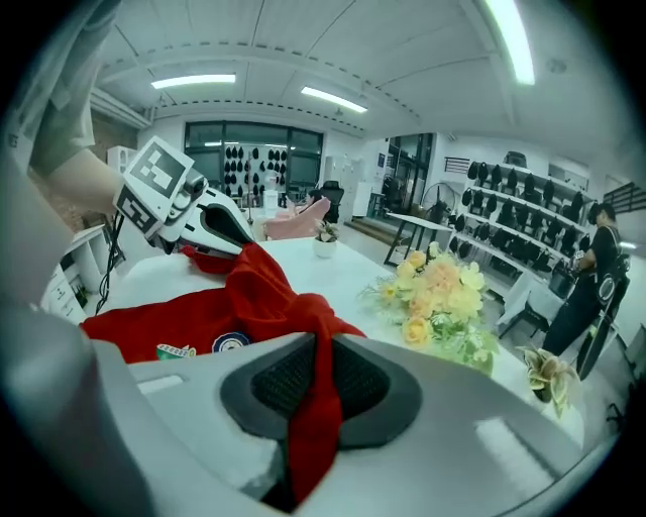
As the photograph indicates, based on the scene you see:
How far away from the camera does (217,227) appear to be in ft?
0.706

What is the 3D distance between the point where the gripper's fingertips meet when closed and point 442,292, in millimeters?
197

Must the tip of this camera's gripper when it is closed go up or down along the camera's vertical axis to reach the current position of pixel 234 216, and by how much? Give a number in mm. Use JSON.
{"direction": "up", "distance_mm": 117}

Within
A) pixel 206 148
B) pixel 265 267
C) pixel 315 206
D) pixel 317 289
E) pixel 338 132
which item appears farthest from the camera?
pixel 338 132

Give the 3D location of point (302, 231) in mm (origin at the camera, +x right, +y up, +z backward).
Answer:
(-236, 316, -1744)

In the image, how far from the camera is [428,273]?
0.724 ft

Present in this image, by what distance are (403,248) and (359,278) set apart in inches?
121.41

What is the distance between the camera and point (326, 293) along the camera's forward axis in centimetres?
25.9

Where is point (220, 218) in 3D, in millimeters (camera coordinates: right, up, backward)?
(-157, 62, -205)

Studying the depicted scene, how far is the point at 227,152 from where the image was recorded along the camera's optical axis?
286.0 centimetres

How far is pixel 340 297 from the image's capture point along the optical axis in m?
0.253

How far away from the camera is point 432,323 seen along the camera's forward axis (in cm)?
15.9

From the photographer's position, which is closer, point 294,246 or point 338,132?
point 294,246

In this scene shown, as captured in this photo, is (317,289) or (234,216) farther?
(317,289)

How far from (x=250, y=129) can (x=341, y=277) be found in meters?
4.443

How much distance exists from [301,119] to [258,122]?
1053mm

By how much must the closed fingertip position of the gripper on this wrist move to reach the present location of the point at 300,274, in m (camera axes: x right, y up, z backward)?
(-0.039, 0.022, -0.201)

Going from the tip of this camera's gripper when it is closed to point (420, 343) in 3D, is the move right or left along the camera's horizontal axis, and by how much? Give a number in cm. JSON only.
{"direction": "right", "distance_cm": 12.7}

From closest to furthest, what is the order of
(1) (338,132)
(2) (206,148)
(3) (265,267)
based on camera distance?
1. (3) (265,267)
2. (2) (206,148)
3. (1) (338,132)

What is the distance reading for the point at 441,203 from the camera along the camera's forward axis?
2.217m

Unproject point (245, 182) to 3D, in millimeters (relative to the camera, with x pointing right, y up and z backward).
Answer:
(-1933, 1932, -3363)

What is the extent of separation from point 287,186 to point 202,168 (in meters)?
2.205

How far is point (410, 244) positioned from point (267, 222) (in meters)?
2.111

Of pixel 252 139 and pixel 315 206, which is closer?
pixel 315 206

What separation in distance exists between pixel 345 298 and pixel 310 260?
150 millimetres

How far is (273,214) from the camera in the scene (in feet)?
11.262

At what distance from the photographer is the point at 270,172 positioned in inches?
124.49
